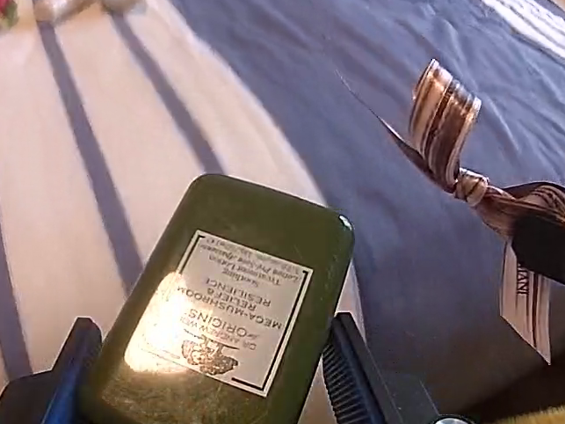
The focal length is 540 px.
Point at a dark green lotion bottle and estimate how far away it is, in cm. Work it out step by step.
Position in the image: (206, 362)
Opposite edges: (108, 334), (302, 405)
Apparent size = sqrt((302 - 108)**2 + (405 - 334)**2) = 207 px
Real size ~ 3.9 cm
Distance from the camera = focal length * real size / apparent size = 540 * 3.9 / 207 = 10.2 cm
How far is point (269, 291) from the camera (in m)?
0.106
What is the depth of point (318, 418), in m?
0.261
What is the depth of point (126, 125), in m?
0.279
